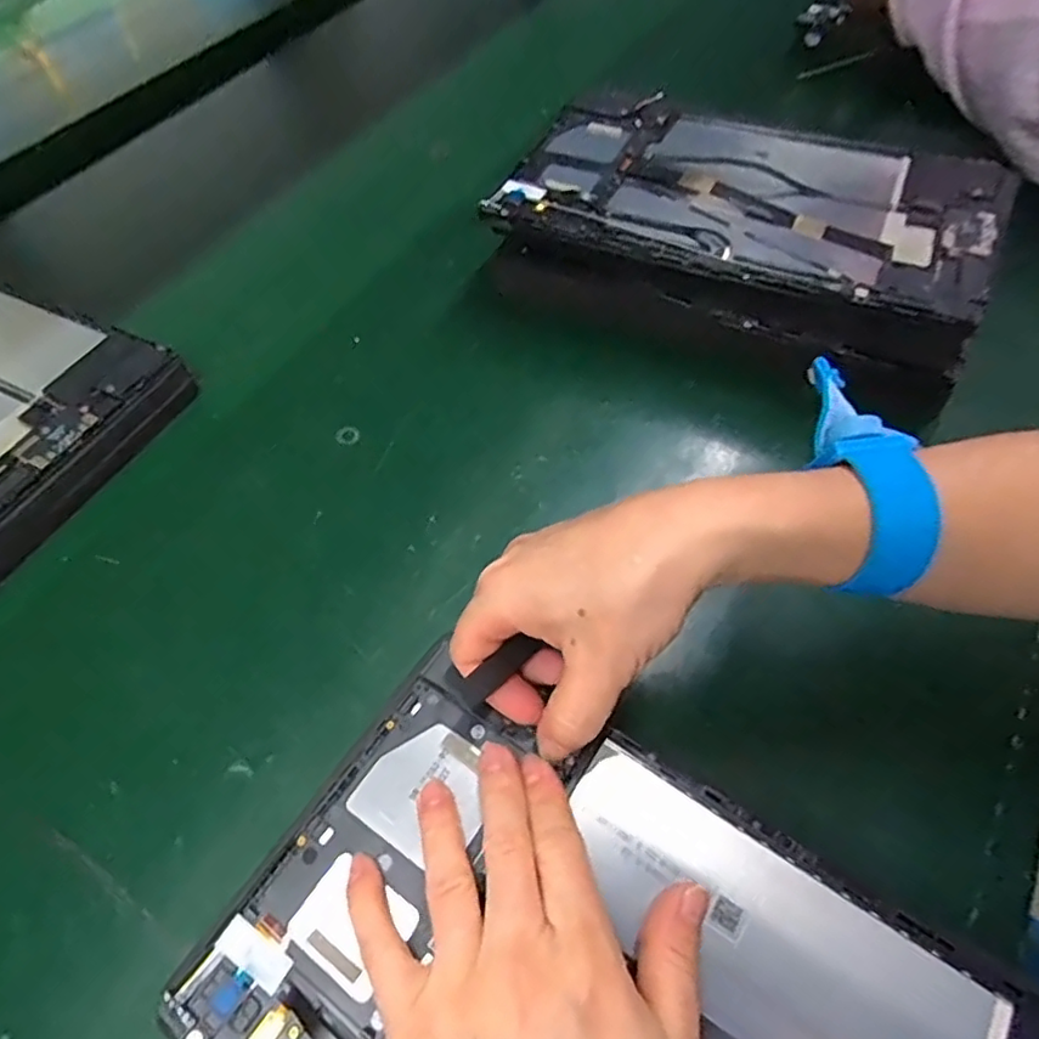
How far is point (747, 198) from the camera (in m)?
0.363
